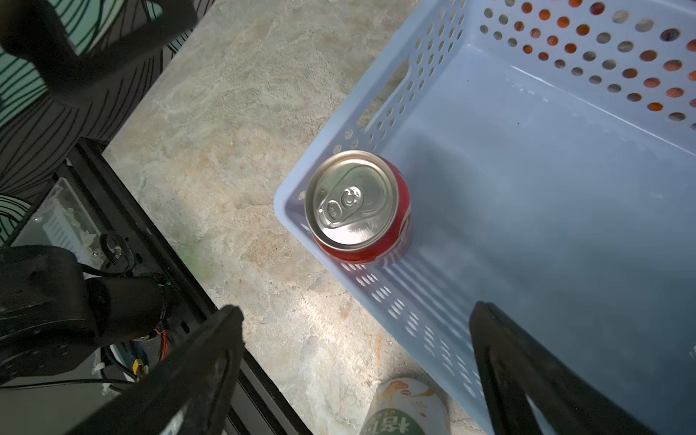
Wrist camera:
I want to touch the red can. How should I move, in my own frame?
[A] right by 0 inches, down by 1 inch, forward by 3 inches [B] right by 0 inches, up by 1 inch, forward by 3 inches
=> B
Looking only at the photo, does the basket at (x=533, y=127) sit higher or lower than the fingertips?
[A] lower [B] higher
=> B
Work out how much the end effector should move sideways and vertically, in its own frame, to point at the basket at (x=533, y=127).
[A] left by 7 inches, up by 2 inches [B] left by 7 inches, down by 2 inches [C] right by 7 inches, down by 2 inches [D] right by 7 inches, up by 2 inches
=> D
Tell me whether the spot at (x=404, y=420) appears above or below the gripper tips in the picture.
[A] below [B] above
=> A
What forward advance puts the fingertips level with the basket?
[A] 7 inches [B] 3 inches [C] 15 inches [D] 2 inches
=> A
